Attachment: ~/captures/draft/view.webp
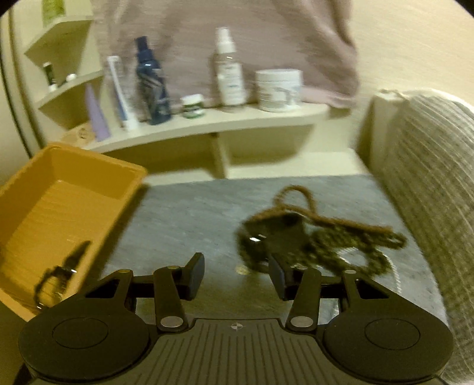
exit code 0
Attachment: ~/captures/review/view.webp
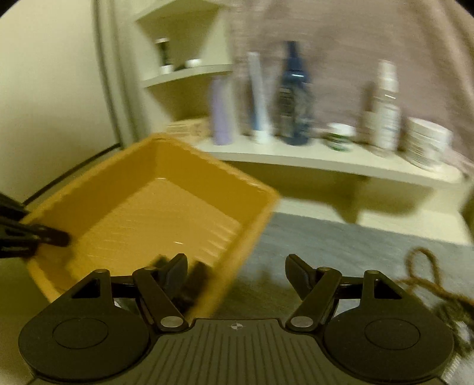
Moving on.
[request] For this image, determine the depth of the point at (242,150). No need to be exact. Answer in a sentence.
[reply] Its depth is about 30cm.
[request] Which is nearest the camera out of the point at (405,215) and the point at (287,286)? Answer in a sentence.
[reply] That would be the point at (287,286).
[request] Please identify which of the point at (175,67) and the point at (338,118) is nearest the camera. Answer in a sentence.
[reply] The point at (338,118) is closer to the camera.
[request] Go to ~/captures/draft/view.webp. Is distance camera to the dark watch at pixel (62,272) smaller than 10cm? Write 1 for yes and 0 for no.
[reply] 0
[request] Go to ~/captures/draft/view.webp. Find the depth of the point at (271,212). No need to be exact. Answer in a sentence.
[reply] It's about 23cm away.
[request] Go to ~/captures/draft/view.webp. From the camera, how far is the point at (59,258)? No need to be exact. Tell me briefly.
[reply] Estimated at 22cm.
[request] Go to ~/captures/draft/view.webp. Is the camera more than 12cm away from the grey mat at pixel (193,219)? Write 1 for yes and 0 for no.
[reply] 1
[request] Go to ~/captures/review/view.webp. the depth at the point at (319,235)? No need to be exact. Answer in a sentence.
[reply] The point at (319,235) sits about 27cm away.
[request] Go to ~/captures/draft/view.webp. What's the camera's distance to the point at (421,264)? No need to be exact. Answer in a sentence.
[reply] It's about 16cm away.
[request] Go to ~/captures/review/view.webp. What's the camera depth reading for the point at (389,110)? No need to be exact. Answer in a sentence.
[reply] It's roughly 20cm from the lens.
